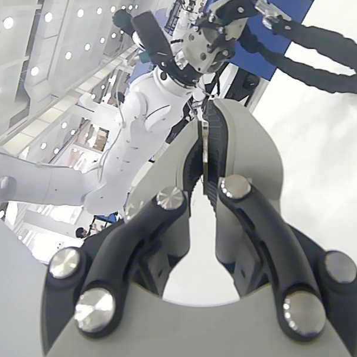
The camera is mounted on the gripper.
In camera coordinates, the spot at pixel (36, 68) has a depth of 5.90 meters.
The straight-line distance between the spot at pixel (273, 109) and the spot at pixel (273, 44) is 0.70 meters.
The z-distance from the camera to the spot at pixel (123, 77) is 6.27 meters.
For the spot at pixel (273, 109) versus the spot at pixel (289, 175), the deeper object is the spot at pixel (273, 109).
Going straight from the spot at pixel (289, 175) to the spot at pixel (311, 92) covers 0.18 meters.
